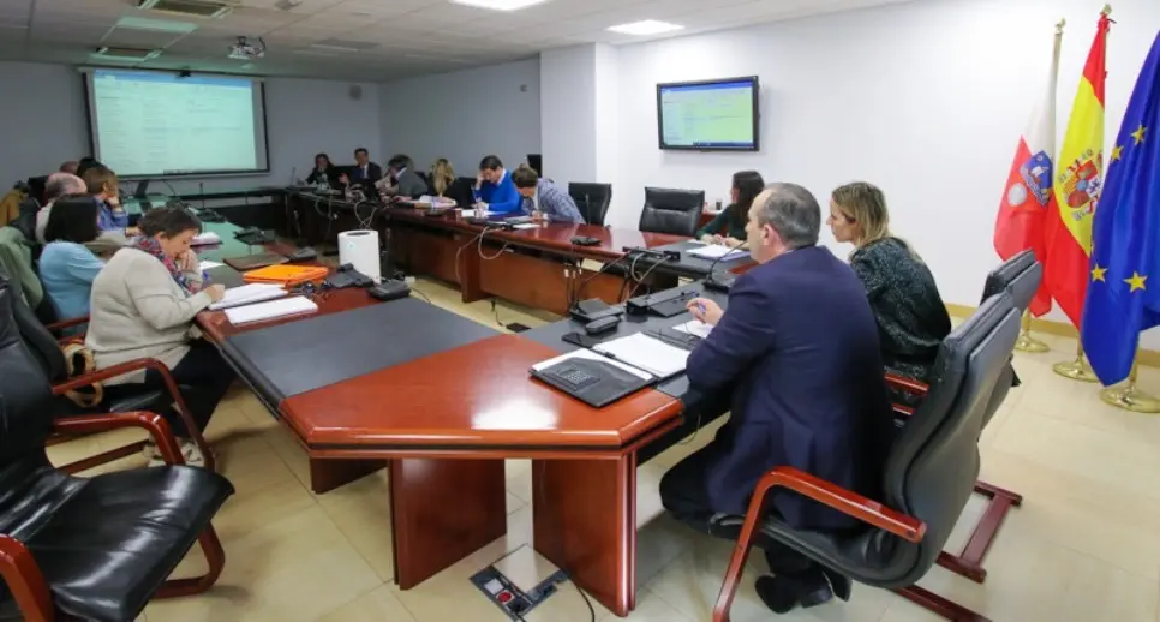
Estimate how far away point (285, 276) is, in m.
2.800
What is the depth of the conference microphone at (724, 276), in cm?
260.0
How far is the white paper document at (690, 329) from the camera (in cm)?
197.5
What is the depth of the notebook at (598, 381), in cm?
158.3
